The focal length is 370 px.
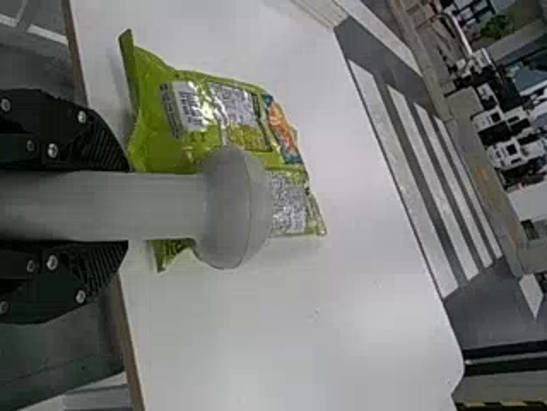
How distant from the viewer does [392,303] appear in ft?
1.760

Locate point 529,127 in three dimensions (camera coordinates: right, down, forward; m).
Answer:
(5.618, -1.724, 8.622)

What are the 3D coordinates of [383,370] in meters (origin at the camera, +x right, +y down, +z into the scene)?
(0.130, 0.197, 0.455)

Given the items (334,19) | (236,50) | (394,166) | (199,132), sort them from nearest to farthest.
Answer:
(199,132) → (236,50) → (334,19) → (394,166)

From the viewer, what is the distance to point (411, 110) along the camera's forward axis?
4.752 meters

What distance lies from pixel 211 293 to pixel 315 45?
1.829ft

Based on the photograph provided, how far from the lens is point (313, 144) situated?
21.23 inches

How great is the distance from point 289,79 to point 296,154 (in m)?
0.233

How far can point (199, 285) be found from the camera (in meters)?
0.295

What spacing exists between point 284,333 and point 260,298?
0.134 ft

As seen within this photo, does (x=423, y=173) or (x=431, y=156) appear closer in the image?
(x=423, y=173)

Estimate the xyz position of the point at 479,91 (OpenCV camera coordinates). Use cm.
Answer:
(441.3, -245.7, 832.6)

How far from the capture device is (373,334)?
1.533ft

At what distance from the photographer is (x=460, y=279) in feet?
11.804

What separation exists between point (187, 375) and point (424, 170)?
13.874ft

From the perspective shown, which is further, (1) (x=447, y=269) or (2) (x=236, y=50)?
(1) (x=447, y=269)

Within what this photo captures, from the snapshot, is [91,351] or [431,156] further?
[431,156]

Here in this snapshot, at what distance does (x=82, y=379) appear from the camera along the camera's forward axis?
1027 mm

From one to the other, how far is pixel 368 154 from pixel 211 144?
46.5 cm

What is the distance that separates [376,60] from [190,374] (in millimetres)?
4644

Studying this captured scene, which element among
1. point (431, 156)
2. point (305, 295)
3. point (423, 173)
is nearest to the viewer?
point (305, 295)

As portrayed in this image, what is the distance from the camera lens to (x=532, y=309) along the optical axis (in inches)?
229.62

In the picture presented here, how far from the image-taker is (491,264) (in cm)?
489.4
